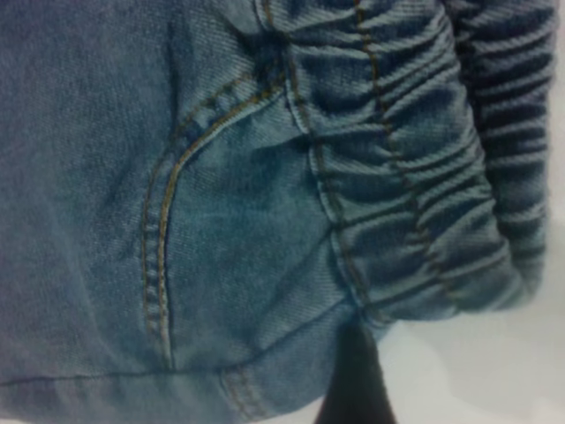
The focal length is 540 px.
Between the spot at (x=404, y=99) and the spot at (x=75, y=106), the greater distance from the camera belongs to the spot at (x=75, y=106).
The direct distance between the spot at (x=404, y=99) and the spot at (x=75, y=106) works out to 4.3 inches.
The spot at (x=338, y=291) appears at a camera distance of 6.0 inches.
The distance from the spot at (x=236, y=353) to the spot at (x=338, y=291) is 1.7 inches.
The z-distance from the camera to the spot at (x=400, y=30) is 5.0 inches.
